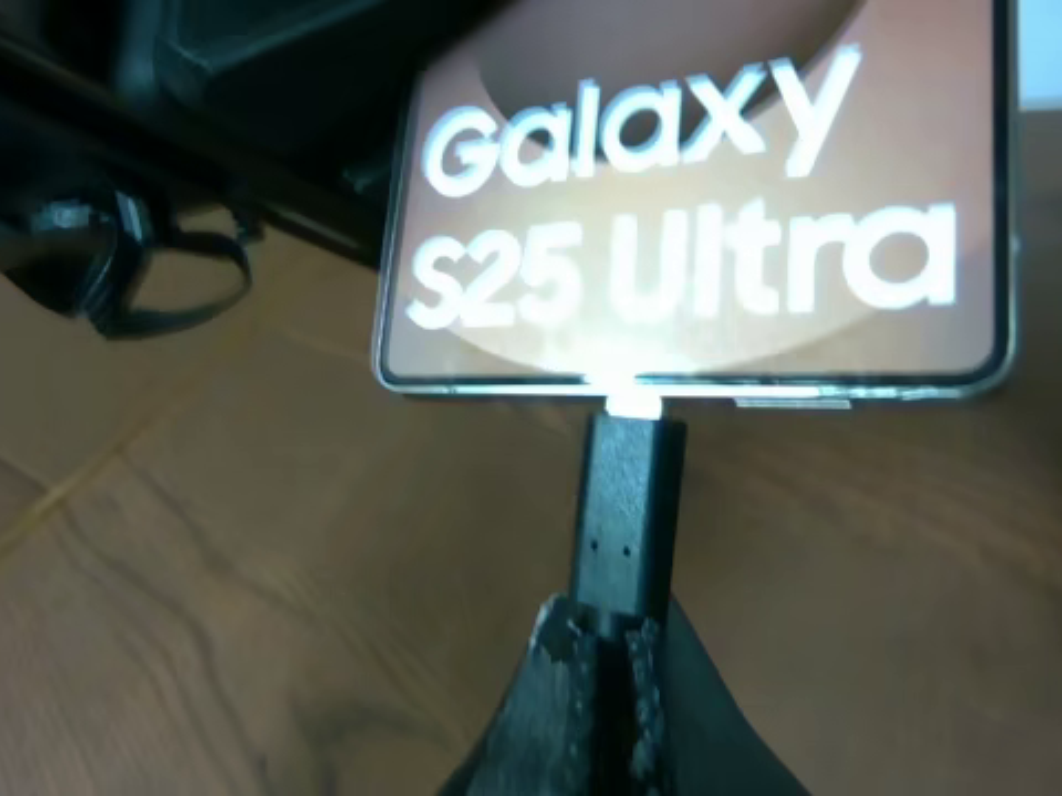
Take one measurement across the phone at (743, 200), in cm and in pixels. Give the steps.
Real span ≈ 7.5 cm
Endpoints: (392, 200), (1010, 200)
Span in the image = 1010 - 392 = 618 px
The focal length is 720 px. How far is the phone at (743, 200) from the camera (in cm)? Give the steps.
Distance = focal length * real span / span in the image = 720 * 7.5 / 618 = 8.7 cm
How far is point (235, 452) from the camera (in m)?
0.62
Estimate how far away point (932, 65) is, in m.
0.07
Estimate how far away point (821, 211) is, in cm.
7.7
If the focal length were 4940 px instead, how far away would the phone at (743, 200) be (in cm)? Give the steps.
Distance = focal length * real span / span in the image = 4940 * 7.5 / 618 = 60.0 cm
